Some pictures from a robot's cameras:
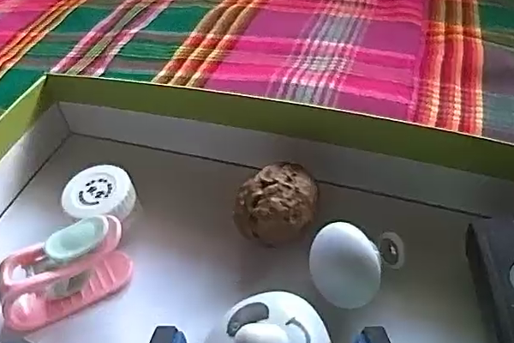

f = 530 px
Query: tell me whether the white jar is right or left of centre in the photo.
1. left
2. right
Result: 1
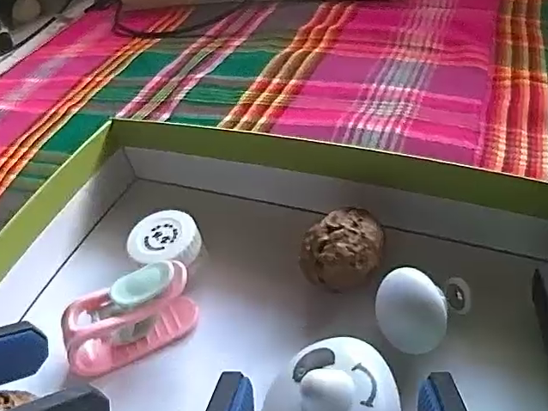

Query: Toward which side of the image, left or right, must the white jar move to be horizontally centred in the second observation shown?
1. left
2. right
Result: 2
